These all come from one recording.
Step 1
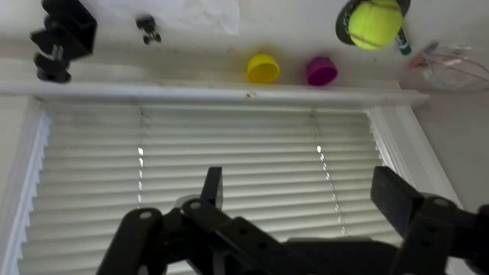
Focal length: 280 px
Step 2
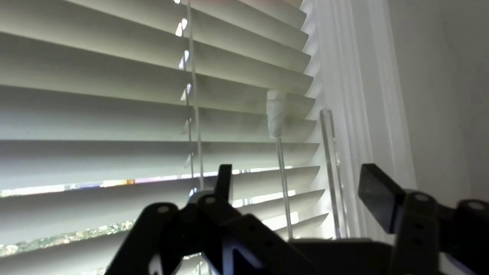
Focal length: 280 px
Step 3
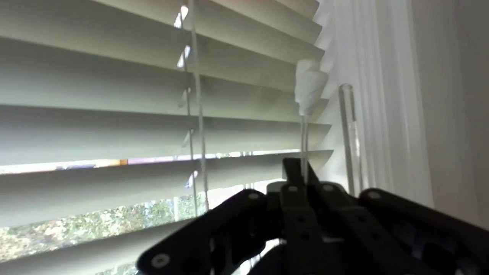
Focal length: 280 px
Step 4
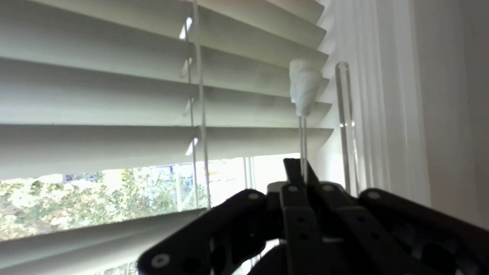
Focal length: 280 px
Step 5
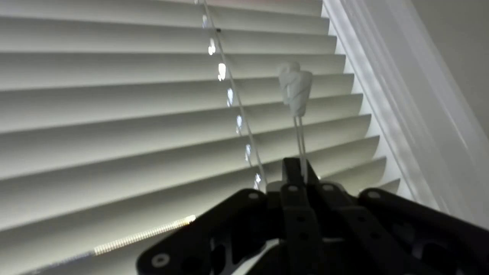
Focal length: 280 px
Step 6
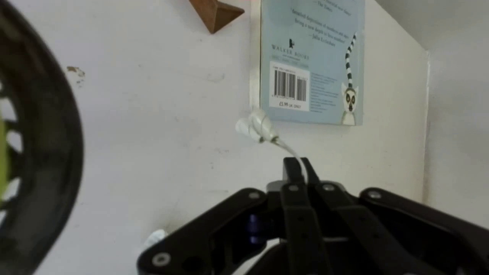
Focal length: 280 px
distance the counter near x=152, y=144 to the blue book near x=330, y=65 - 0.186 m
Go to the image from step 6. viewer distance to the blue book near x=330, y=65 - 0.272 m
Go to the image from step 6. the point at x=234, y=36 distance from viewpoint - 0.213 m
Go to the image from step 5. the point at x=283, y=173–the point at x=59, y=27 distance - 0.178 m
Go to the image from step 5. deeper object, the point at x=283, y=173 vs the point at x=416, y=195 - the point at x=416, y=195
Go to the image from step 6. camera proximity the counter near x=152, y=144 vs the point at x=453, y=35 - the counter near x=152, y=144
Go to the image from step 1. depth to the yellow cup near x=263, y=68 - 0.514 m
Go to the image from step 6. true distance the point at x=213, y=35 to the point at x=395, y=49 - 0.319 m
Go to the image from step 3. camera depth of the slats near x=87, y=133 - 0.104 m
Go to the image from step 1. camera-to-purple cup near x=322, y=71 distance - 0.545 m
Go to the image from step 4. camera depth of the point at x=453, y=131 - 0.437 m
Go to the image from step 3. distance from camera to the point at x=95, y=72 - 0.105 m
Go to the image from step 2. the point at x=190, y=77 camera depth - 0.162 m
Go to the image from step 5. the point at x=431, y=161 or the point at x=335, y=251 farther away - the point at x=431, y=161
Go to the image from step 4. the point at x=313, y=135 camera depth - 0.213 m
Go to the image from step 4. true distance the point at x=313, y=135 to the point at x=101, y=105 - 0.149 m
